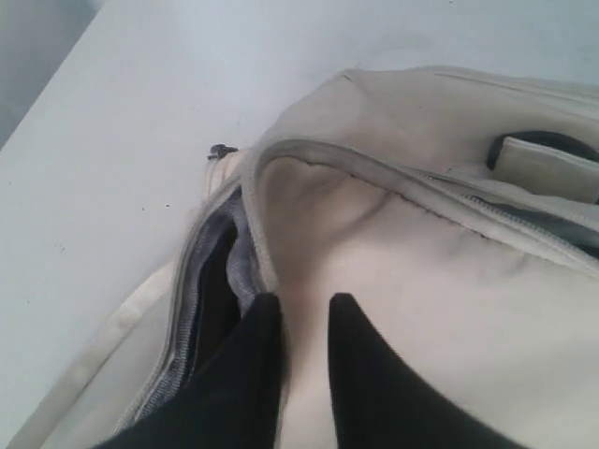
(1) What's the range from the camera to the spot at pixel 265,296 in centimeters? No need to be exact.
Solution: 11 cm.
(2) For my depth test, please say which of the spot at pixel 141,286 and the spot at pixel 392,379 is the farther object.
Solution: The spot at pixel 141,286.
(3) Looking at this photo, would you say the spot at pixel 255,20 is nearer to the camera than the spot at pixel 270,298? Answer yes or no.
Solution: No.
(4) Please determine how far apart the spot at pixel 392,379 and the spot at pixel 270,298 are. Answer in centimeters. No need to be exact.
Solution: 4 cm.
